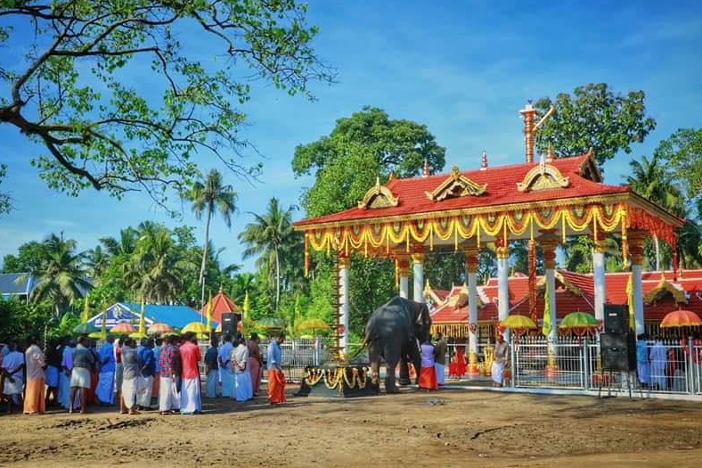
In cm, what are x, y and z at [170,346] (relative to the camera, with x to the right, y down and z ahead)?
(-321, 200, 1362)

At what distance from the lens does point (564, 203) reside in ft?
56.7

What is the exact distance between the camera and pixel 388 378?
16.6 metres

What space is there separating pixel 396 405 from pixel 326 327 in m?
10.7

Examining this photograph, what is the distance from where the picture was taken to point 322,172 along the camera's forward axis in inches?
1255

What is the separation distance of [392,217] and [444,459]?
1089cm

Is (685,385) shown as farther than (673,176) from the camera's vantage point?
No

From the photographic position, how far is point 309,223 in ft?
69.5

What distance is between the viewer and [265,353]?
22736 millimetres

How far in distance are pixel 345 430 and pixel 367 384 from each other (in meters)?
4.71

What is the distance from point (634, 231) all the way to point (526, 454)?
10.5 metres

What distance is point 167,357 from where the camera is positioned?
13580 mm

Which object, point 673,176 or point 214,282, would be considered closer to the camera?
point 673,176

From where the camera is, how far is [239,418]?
42.3ft

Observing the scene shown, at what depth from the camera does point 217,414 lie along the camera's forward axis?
537 inches

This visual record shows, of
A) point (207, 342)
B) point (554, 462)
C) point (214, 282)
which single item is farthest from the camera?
point (214, 282)

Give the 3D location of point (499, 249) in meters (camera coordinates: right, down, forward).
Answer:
(4.05, 0.41, 20.87)

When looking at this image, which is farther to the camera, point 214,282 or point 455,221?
point 214,282

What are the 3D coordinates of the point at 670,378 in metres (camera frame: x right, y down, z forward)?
(6.39, 2.89, 15.21)

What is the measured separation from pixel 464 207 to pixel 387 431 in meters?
8.59

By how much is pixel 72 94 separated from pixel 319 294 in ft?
67.8

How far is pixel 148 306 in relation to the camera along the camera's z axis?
38890mm

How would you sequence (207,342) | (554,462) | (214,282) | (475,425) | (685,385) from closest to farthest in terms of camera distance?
(554,462), (475,425), (685,385), (207,342), (214,282)
